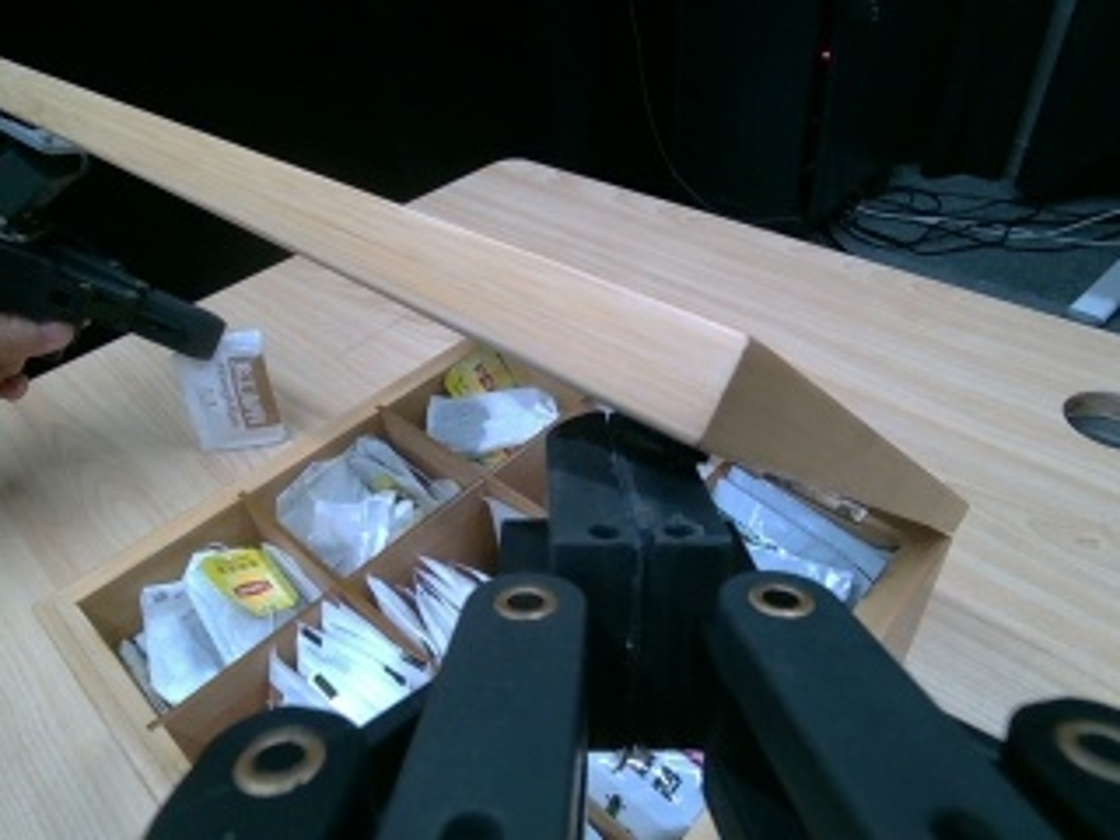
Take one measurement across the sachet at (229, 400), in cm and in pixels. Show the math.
Physical size ≈ 5.9 cm
Edges: (217, 347), (241, 446)
Size in the image = √((241 − 217)² + (446 − 347)²) = 102 px
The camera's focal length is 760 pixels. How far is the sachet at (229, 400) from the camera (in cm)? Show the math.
Depth = focal length × physical size ÷ size in the image = 760 × 5.9 ÷ 102 = 44.0 cm
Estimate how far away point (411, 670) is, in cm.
23.3
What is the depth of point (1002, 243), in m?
1.812
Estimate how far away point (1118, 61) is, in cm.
174.6
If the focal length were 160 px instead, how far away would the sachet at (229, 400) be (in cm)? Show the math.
Depth = focal length × physical size ÷ size in the image = 160 × 5.9 ÷ 102 = 9.3 cm
